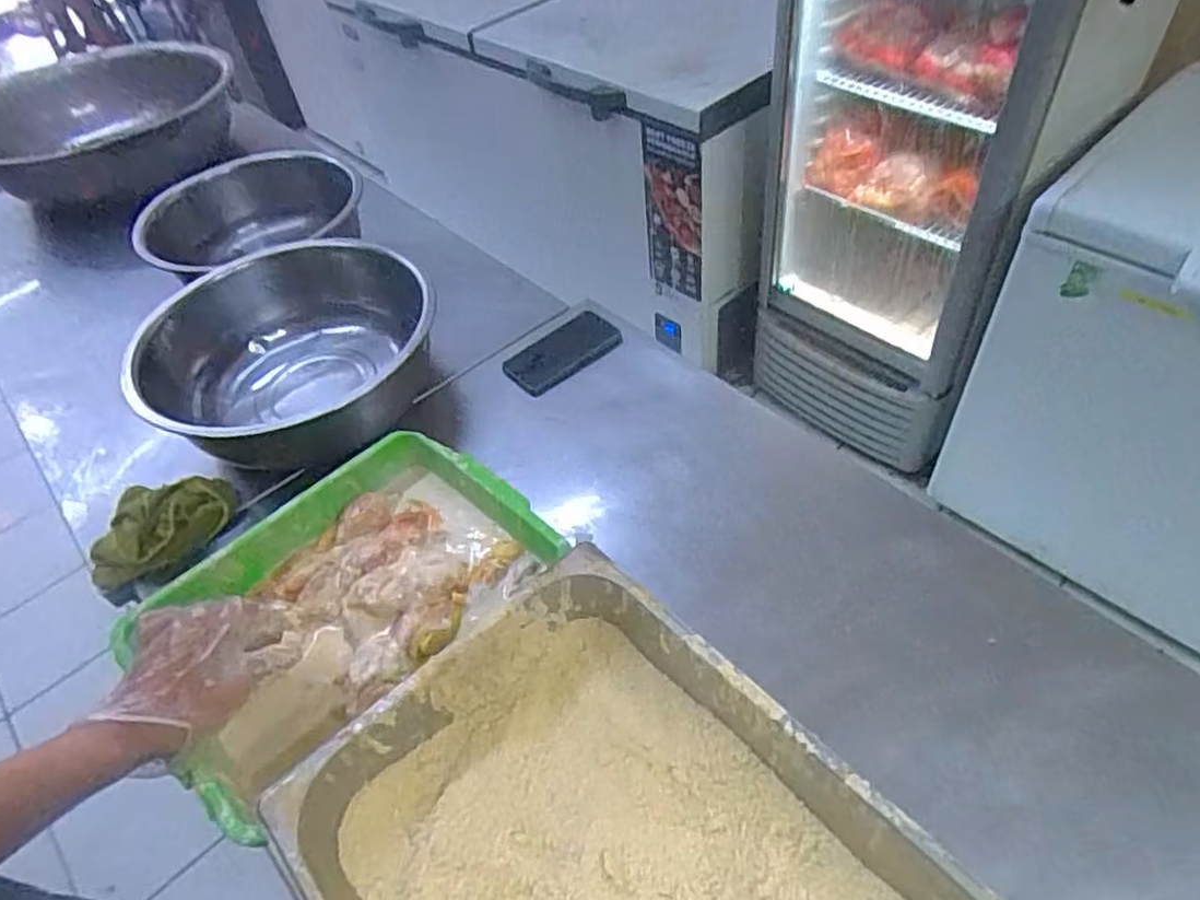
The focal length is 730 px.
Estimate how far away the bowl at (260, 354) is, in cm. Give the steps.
Opposite edges: (121, 364), (432, 362)
Actual size ≈ 43.0 cm
Size in pixels = √((432 − 121)² + (364 − 362)²) = 311 px
Distance from the camera = focal length × actual size ÷ size in pixels = 730 × 43.0 ÷ 311 = 100.9 cm
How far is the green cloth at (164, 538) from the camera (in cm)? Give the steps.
Opposite edges: (100, 592), (226, 480)
Actual size ≈ 19.6 cm
Size in pixels = √((226 − 100)² + (592 − 480)²) = 169 px
Distance from the camera = focal length × actual size ÷ size in pixels = 730 × 19.6 ÷ 169 = 84.7 cm
